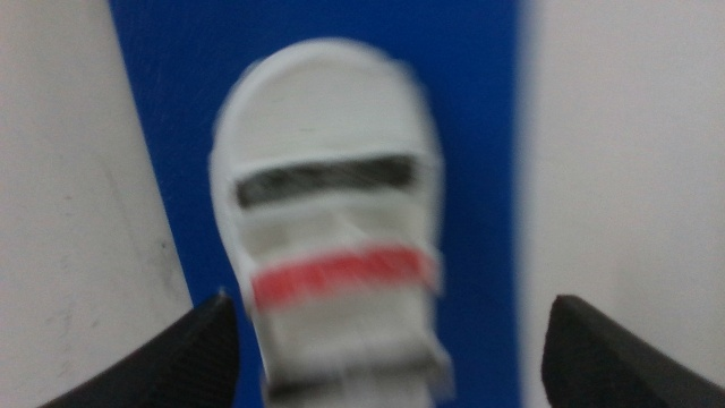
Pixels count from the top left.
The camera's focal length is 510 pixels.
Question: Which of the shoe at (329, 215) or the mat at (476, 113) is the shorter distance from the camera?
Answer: The shoe.

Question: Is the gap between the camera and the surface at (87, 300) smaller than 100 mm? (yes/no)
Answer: No.

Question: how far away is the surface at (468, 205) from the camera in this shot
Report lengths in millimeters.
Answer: Around 173 mm.

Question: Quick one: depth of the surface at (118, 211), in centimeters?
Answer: Around 16.8 cm.

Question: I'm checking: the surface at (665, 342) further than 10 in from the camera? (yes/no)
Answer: No.

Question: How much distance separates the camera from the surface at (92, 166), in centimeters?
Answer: Around 16.3 cm.

